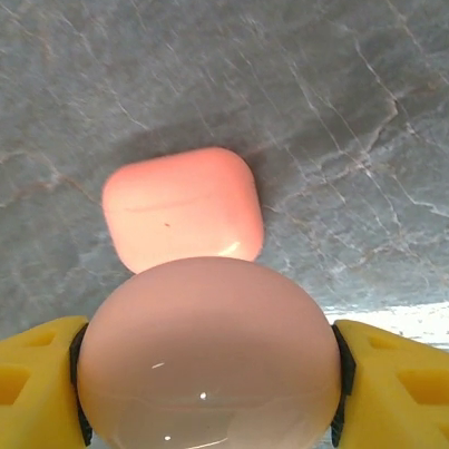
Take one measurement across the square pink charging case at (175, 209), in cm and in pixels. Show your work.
Physical size ~ 5.8 cm
Edge pixels: (105, 217), (258, 201)
Size in the image = sqrt((258 - 105)**2 + (217 - 201)**2) = 154 px
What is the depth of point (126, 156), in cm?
17.7
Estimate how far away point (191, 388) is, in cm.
7.0
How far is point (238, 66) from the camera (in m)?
0.152
